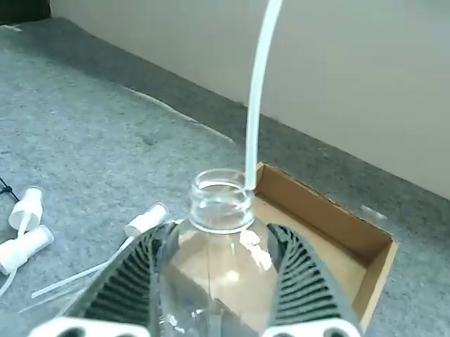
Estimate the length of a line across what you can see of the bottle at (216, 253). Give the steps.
True size ≈ 3.9 cm
Edge pixels: (162, 253), (278, 253)
Size in the image = 278 − 162 = 116 px
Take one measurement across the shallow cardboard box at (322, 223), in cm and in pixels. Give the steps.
True size ≈ 16.0 cm
Edge pixels: (266, 164), (383, 288)
Size in the image = √((383 − 266)² + (288 − 164)²) = 170 px
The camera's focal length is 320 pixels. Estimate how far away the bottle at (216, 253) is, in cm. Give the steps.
Distance = focal length × true size ÷ size in the image = 320 × 3.9 ÷ 116 = 10.8 cm
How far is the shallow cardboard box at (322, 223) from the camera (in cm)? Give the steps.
Distance = focal length × true size ÷ size in the image = 320 × 16.0 ÷ 170 = 30.1 cm
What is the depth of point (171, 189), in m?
0.351
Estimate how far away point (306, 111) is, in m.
0.472
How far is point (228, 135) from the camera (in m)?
0.447
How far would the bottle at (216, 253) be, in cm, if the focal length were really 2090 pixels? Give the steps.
Distance = focal length × true size ÷ size in the image = 2090 × 3.9 ÷ 116 = 70.3 cm
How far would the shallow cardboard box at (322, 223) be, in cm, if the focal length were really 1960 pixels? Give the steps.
Distance = focal length × true size ÷ size in the image = 1960 × 16.0 ÷ 170 = 184.5 cm
